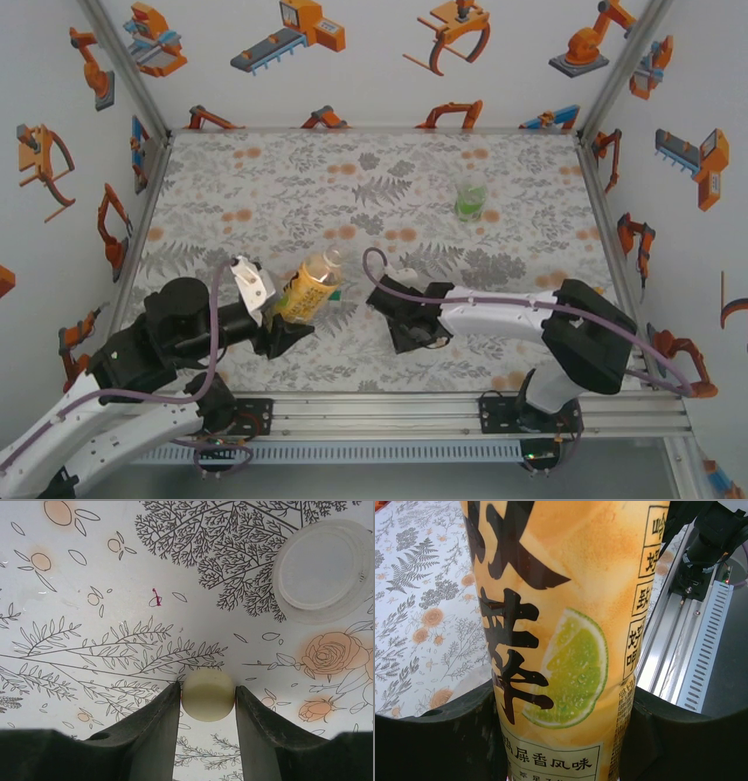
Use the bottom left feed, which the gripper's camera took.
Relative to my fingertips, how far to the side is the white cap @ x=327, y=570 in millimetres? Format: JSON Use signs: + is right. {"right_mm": 53}
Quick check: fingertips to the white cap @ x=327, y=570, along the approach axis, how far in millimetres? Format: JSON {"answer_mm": 20}
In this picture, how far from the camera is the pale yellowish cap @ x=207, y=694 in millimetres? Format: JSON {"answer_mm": 137}
